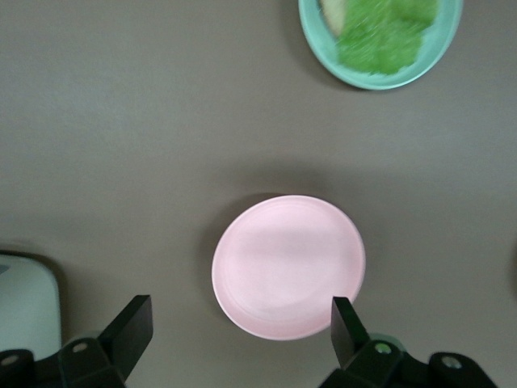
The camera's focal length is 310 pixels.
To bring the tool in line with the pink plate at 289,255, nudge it right.
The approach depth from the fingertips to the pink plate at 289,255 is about 0.254 m.
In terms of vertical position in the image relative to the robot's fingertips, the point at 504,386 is further down.
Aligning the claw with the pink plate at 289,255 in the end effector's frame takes 0.048 m to the right and 0.037 m down.
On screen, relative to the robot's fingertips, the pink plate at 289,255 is higher.
